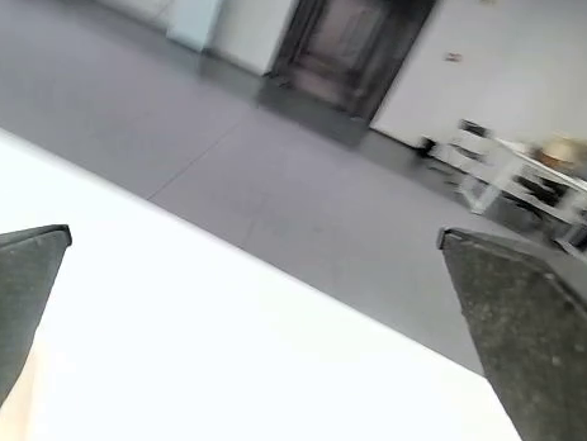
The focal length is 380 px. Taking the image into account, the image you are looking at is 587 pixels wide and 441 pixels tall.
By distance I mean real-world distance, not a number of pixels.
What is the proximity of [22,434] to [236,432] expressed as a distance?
0.134 metres

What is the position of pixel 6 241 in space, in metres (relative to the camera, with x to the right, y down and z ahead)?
(-0.055, 0.004, 0.070)

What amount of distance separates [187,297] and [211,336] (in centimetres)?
4.6

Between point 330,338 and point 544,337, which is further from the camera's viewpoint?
point 330,338

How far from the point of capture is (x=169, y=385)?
27.7 centimetres

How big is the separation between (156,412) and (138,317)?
0.082 m

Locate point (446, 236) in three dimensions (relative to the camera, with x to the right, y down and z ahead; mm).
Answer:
(37, 4, 98)

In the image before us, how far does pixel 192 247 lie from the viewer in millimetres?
419

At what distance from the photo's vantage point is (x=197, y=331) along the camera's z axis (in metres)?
0.329

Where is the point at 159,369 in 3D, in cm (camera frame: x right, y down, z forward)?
(-10.1, 11.2, 28.3)

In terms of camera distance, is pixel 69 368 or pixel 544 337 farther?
pixel 69 368

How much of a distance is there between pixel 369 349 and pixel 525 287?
374 mm

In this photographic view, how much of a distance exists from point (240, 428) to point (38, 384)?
0.455 feet

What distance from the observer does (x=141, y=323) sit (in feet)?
1.011

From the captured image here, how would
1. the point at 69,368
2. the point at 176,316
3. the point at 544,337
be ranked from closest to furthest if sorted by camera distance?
the point at 544,337, the point at 69,368, the point at 176,316

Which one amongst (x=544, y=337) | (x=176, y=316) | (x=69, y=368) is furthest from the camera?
(x=176, y=316)

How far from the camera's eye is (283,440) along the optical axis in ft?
0.945

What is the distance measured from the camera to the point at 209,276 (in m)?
0.393

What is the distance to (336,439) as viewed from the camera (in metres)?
0.312

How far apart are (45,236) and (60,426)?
202 millimetres

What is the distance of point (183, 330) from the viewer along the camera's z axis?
0.323m

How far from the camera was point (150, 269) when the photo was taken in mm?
361
